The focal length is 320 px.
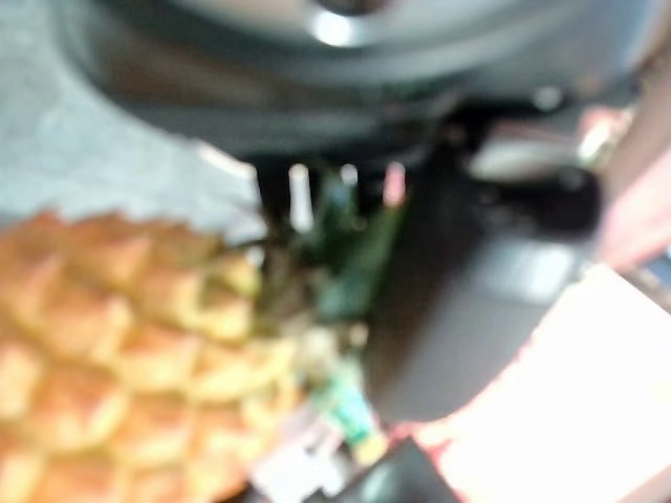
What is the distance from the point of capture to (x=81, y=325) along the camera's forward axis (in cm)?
8.8

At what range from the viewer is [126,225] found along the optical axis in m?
0.099

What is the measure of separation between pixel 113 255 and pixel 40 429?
0.044 m

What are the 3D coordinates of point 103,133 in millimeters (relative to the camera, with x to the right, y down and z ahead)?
(-345, -183, 446)

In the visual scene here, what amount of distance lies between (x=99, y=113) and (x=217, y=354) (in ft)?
1.629

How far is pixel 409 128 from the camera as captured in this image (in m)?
0.064

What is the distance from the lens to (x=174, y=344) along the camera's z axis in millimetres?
99

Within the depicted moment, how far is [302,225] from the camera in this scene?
0.377 feet

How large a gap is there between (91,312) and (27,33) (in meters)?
0.445

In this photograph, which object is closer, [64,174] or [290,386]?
[290,386]

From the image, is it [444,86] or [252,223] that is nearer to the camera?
[444,86]

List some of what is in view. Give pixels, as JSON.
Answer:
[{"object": "pineapple", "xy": [114, 347]}]

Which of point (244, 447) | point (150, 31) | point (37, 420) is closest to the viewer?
point (150, 31)

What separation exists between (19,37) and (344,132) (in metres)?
0.486

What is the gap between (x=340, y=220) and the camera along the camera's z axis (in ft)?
0.384

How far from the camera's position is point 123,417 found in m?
0.082

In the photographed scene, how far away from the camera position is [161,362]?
3.78 inches

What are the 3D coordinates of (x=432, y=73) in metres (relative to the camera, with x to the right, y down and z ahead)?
(0.013, -0.031, 0.052)
